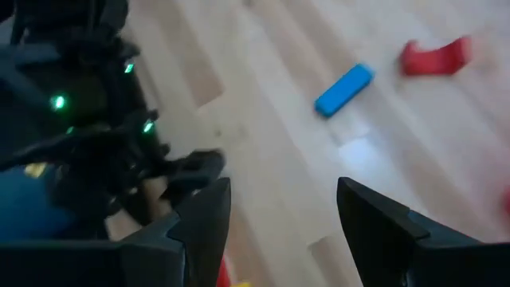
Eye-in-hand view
Q: Moving from the red arched block at x=441, y=60 to the blue block at x=356, y=79, does the horizontal pixel coordinate increase?
a. yes
b. no
A: b. no
Q: After a left-right flip of the image, is the red arched block at x=441, y=60 to the left or right of the blue block at x=356, y=79?
a. left
b. right
A: a. left
